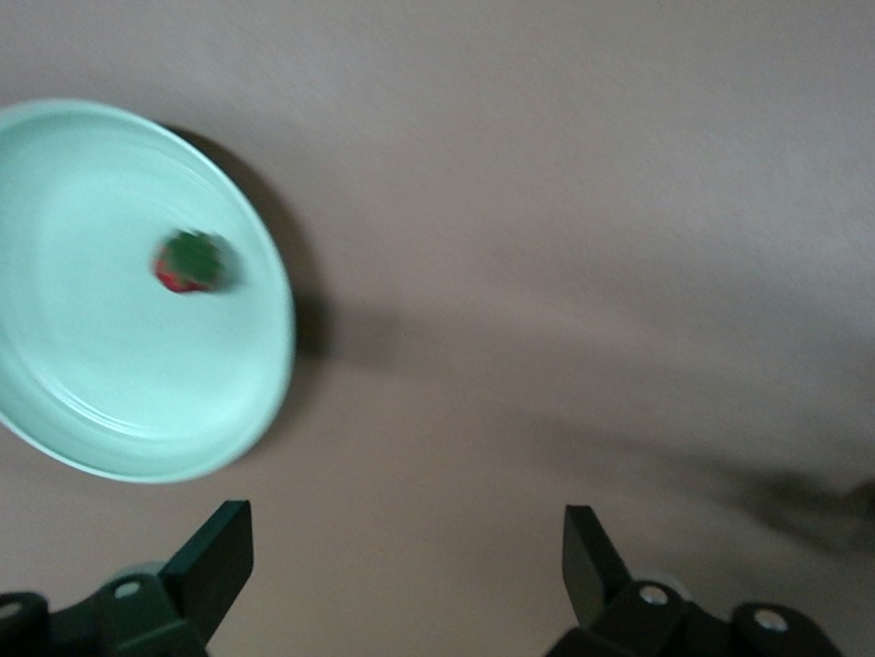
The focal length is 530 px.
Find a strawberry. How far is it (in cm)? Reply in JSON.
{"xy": [186, 266], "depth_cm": 25.7}
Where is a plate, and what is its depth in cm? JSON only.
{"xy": [134, 382], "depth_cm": 30.4}
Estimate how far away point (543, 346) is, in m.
0.280
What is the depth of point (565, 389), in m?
0.285
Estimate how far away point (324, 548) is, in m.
0.332
